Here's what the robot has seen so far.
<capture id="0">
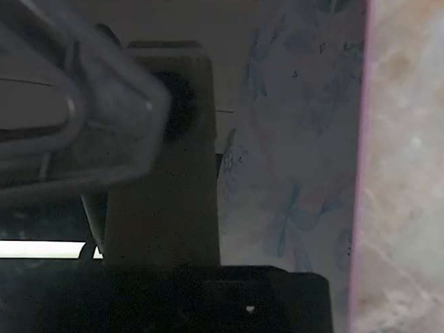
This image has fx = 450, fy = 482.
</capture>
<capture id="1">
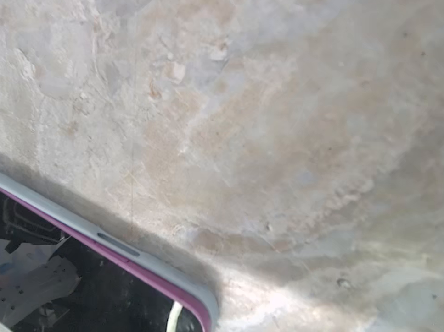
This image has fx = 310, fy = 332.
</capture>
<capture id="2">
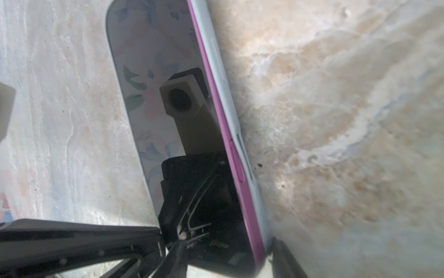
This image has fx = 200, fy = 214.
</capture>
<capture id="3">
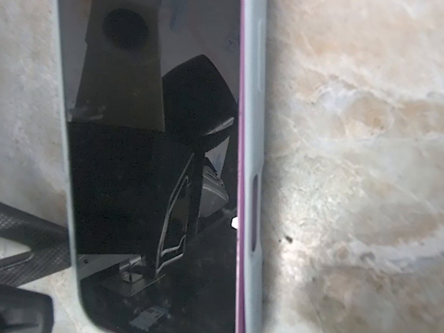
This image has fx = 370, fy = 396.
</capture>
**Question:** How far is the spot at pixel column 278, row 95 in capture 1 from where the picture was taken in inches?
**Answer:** 4.6 inches

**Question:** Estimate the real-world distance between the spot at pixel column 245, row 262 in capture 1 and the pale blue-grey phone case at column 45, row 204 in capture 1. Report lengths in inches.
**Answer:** 3.8 inches

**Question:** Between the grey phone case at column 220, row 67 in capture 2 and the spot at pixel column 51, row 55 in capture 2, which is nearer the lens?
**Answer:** the grey phone case at column 220, row 67 in capture 2

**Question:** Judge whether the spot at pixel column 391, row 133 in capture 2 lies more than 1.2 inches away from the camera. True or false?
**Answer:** true

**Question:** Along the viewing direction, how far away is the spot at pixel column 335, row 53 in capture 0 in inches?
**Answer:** 3.6 inches

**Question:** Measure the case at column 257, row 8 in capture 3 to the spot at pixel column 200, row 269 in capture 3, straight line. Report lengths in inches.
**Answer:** 3.0 inches

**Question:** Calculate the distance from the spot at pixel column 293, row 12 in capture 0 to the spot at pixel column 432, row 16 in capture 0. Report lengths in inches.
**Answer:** 1.0 inches

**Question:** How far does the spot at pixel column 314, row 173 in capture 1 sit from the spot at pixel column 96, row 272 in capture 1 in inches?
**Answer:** 3.8 inches

